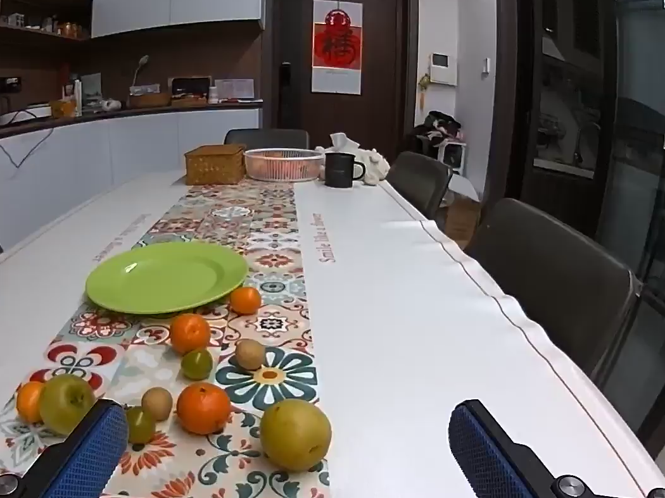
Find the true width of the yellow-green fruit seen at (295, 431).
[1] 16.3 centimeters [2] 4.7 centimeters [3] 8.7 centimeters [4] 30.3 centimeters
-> [2] 4.7 centimeters
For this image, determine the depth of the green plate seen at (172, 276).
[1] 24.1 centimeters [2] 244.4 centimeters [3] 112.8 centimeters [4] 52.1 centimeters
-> [4] 52.1 centimeters
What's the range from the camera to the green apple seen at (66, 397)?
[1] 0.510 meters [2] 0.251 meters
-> [2] 0.251 meters
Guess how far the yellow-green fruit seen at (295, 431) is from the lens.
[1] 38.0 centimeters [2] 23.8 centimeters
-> [2] 23.8 centimeters
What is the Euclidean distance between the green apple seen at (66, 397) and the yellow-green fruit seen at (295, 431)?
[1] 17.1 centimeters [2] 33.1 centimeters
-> [1] 17.1 centimeters
